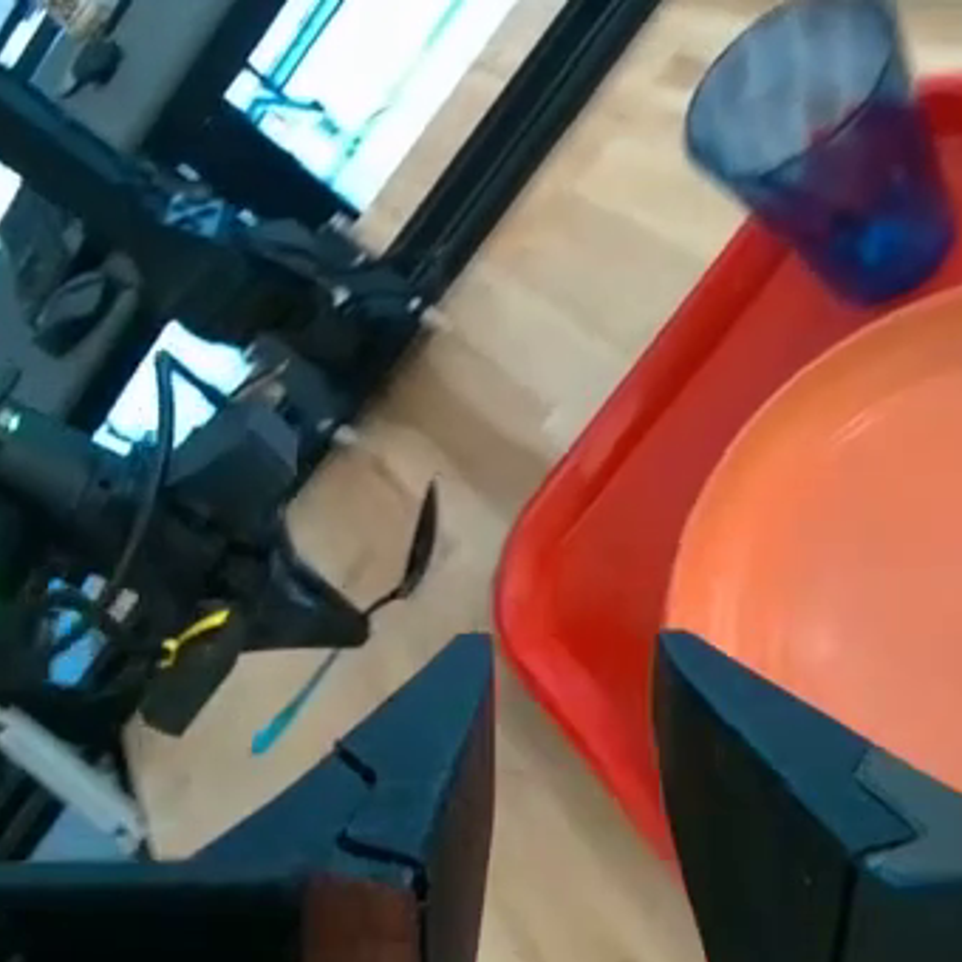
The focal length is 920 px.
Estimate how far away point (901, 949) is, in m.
0.054
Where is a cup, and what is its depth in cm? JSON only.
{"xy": [813, 103], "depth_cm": 39.6}
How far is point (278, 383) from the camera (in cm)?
74.5
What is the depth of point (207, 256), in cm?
57.5
